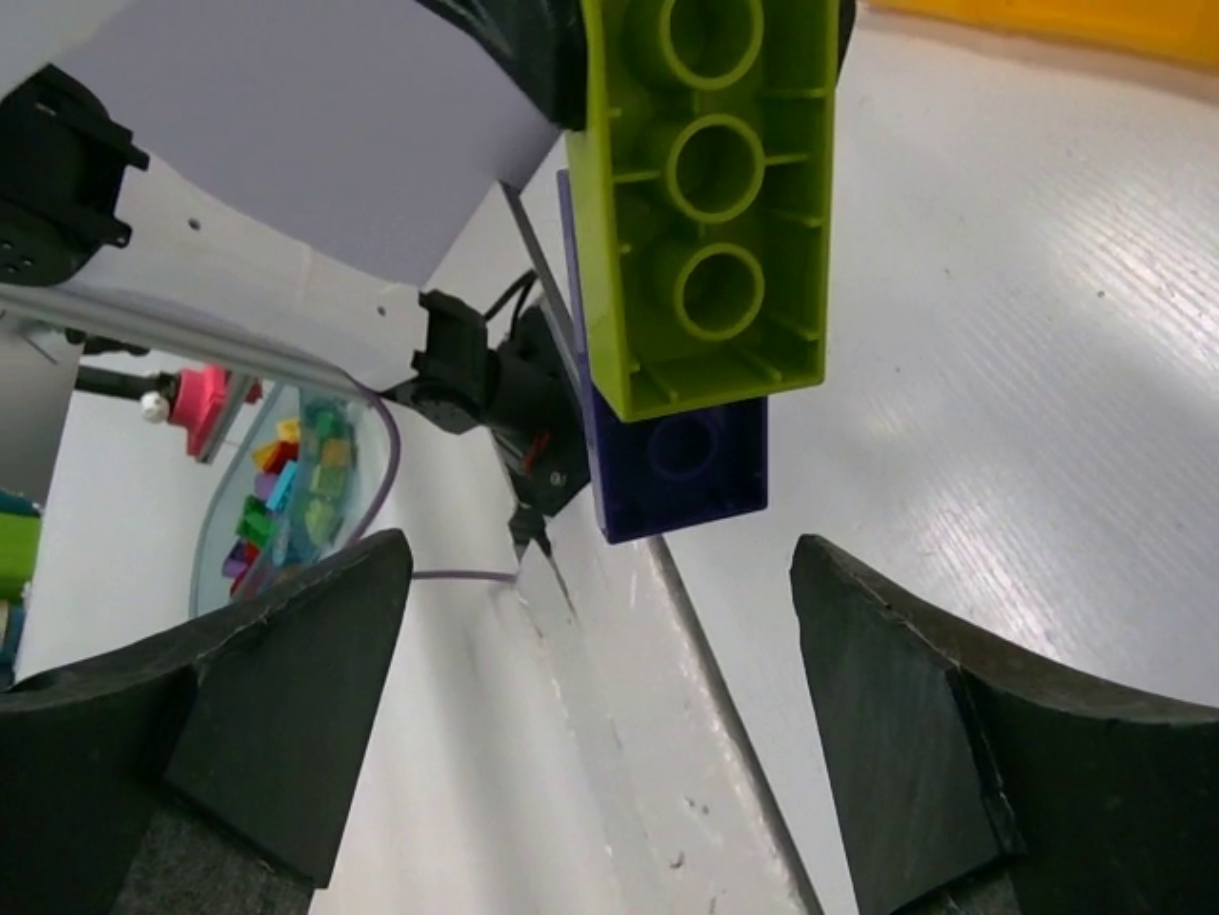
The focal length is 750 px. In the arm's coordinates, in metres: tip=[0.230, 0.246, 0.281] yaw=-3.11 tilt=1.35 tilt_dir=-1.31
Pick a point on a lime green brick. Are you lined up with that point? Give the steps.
Lime green brick: at (699, 161)
Spot straight below the gripper: (1062, 654)
Offset right in the image ≈ 0.058 m (measured in the arm's xy plane; from this camera angle, the point appears left of the landing spot)
Offset up in the image ≈ 0.036 m
Image right, in the arm's axes = (cos(yaw), sin(yaw)) = (cos(-3.11), sin(-3.11)) = (-1.000, -0.032)
Image up, in the arm's axes = (-sin(yaw), cos(yaw)) = (0.032, -1.000)
Move = offset right × image right + offset up × image up = 0.058 × (-1.000, -0.032) + 0.036 × (0.032, -1.000) = (-0.057, -0.038) m
Target = tip + move = (0.230, 0.246) + (-0.057, -0.038) = (0.173, 0.208) m
Length of the move = √((-0.057)² + (-0.038)²) = 0.069 m
Lined up (within 0.02 m)? 0.069 ≥ 0.02, so no
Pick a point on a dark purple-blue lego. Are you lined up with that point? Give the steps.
Dark purple-blue lego: at (679, 471)
Spot straight below the gripper: (1062, 654)
Offset right in the image ≈ 0.028 m (measured in the arm's xy plane; from this camera angle, the point appears left of the landing spot)
Offset up in the image ≈ 0.006 m
Image right, in the arm's axes = (cos(yaw), sin(yaw)) = (cos(-3.11), sin(-3.11)) = (-1.000, -0.032)
Image up, in the arm's axes = (-sin(yaw), cos(yaw)) = (0.032, -1.000)
Move = offset right × image right + offset up × image up = 0.028 × (-1.000, -0.032) + 0.006 × (0.032, -1.000) = (-0.028, -0.007) m
Target = tip + move = (0.230, 0.246) + (-0.028, -0.007) = (0.202, 0.239) m
Length of the move = √((-0.028)² + (-0.007)²) = 0.029 m
Lined up (within 0.02 m)? 0.029 ≥ 0.02, so no
